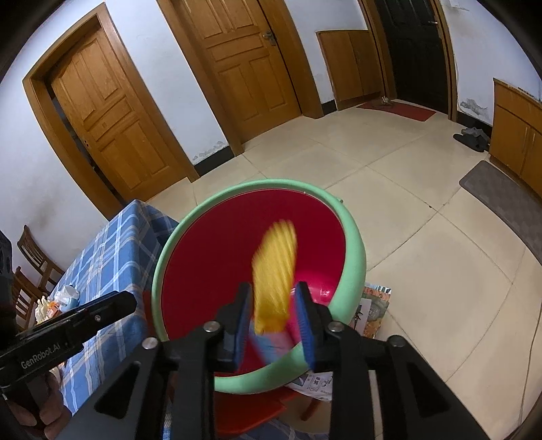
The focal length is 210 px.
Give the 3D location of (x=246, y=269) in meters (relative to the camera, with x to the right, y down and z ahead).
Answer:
(-0.044, 0.061, 0.365)

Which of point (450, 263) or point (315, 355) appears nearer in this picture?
point (315, 355)

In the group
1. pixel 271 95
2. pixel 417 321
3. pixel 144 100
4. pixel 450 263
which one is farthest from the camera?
pixel 271 95

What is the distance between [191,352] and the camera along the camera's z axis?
6.2 cm

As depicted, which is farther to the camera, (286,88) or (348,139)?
(286,88)

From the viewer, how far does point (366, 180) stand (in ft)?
3.25

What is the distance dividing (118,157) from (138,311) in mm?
2050

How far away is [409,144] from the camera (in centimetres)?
108.3

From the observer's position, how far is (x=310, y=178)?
45.72 inches

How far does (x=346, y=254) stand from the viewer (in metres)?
0.15

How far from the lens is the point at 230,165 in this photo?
1641 millimetres

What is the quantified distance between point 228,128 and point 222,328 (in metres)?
1.79

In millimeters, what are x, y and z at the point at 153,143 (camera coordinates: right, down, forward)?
(-1068, -829, 1529)

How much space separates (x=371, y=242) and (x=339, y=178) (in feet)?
1.55

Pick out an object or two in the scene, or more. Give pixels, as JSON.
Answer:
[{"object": "blurred yellow foam net", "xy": [276, 271]}]

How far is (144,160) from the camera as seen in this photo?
5.274 feet

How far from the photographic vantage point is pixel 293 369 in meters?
0.11

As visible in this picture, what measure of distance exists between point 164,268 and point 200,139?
1.58 meters
